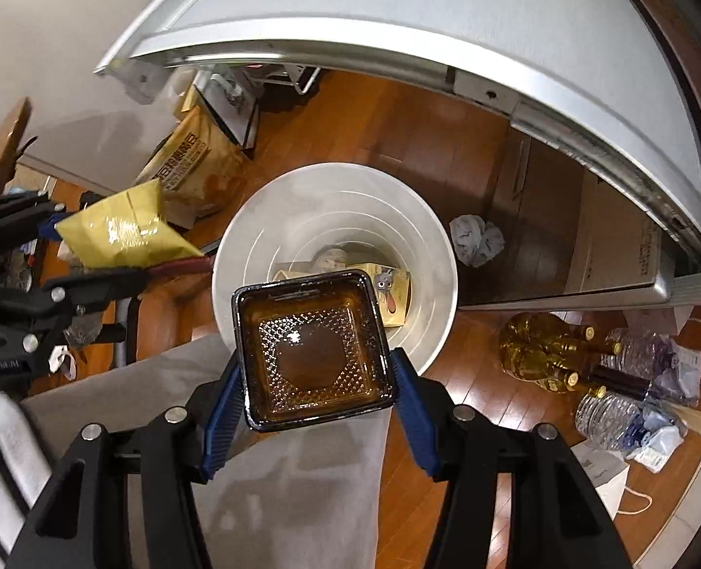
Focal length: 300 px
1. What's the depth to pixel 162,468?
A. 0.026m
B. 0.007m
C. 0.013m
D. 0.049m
D. 0.049m
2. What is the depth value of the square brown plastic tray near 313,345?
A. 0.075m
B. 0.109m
B. 0.109m
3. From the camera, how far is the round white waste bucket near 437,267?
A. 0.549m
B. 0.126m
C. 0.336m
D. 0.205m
C. 0.336m
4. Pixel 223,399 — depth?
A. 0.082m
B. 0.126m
A. 0.082m
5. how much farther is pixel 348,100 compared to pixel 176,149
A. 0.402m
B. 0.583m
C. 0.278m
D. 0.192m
C. 0.278m
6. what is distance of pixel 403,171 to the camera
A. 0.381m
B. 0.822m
B. 0.822m
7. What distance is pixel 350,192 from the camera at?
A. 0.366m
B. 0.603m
A. 0.366m
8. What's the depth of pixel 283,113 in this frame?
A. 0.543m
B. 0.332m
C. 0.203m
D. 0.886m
D. 0.886m
